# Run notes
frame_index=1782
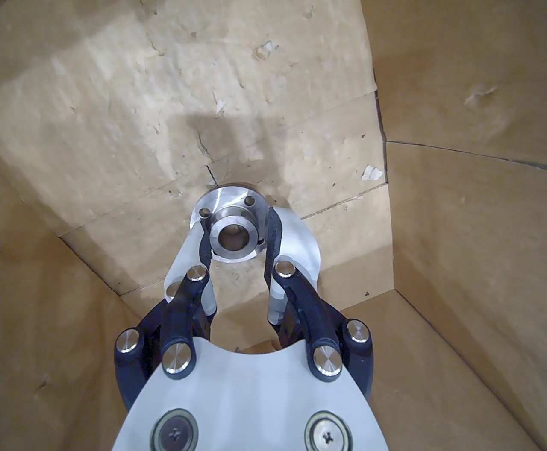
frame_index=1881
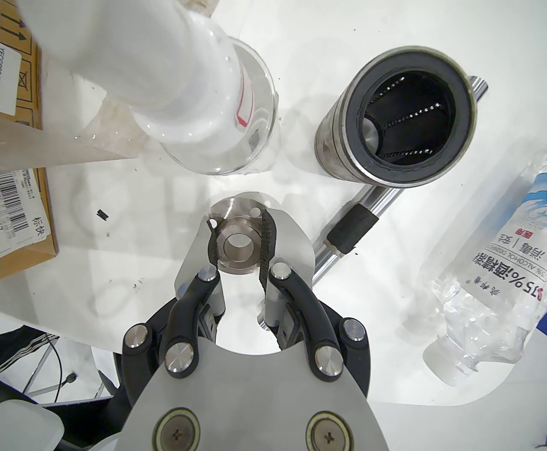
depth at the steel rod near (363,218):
0.134 m
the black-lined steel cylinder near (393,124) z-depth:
0.103 m
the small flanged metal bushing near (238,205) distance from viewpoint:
0.125 m
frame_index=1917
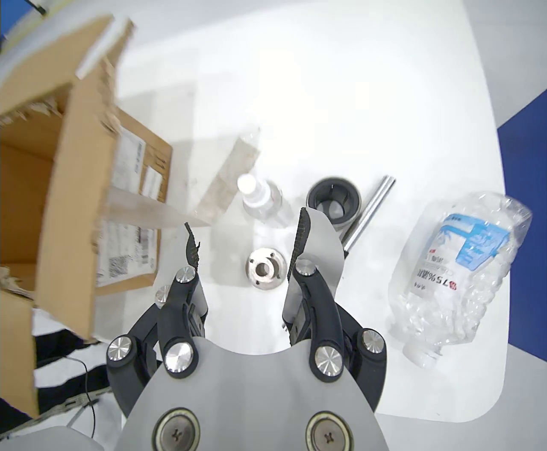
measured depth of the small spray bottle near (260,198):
0.170 m
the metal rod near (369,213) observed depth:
0.239 m
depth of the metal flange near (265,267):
0.279 m
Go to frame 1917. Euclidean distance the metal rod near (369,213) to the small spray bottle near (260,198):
0.149 m
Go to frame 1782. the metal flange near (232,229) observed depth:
0.126 m
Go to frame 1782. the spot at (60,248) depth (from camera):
0.130 m
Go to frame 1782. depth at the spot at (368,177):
0.139 m
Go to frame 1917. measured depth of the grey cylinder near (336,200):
0.220 m
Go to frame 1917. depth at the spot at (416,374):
0.211 m
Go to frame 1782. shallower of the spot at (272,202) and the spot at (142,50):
The spot at (142,50)
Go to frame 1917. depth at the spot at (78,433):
0.352 m
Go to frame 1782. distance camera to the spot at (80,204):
0.124 m
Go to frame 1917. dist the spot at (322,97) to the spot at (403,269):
0.254 m
